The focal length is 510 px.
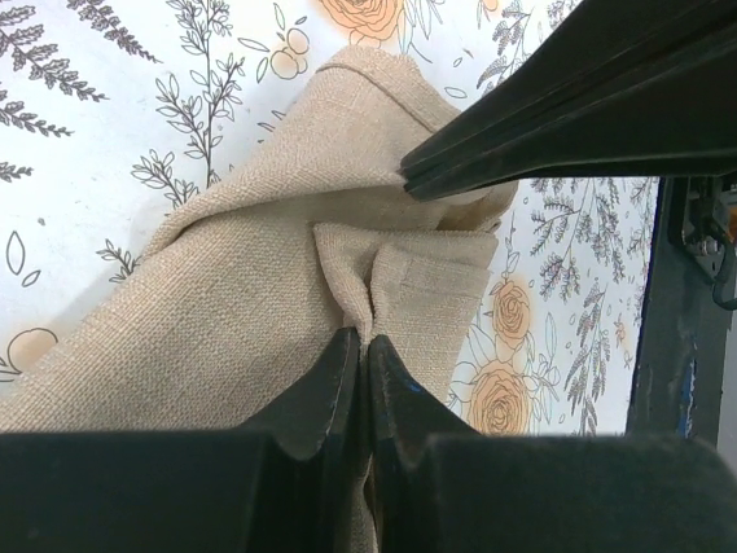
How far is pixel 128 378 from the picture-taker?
11.2 centimetres

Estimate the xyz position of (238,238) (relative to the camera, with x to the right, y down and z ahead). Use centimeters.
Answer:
(-3.2, -0.9, 12.7)

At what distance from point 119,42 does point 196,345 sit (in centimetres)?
7.9

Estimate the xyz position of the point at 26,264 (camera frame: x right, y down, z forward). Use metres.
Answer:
(-0.076, -0.003, 0.111)

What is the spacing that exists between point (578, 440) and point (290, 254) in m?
0.112

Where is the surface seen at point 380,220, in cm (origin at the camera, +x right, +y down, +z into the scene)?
(0.3, -1.6, 14.9)

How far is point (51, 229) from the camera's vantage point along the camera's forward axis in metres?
0.115

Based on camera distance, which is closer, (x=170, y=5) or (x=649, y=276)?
(x=170, y=5)

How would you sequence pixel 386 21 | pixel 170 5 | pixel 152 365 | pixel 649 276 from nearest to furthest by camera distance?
pixel 152 365 < pixel 170 5 < pixel 386 21 < pixel 649 276

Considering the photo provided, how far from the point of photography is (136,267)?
0.125 m

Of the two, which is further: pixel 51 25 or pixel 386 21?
pixel 386 21

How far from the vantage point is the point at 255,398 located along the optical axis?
13.5cm

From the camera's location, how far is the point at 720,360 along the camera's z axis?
36.6 centimetres

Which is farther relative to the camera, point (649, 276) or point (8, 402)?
point (649, 276)

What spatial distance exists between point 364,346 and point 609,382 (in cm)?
18.7

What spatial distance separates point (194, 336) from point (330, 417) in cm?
5.3

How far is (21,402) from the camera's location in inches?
3.96

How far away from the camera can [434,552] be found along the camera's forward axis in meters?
0.032

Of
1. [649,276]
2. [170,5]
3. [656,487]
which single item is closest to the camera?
[656,487]

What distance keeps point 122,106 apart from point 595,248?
0.751ft

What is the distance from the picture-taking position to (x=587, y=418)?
9.76 inches

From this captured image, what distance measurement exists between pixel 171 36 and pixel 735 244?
442mm

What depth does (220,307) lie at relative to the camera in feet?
0.413
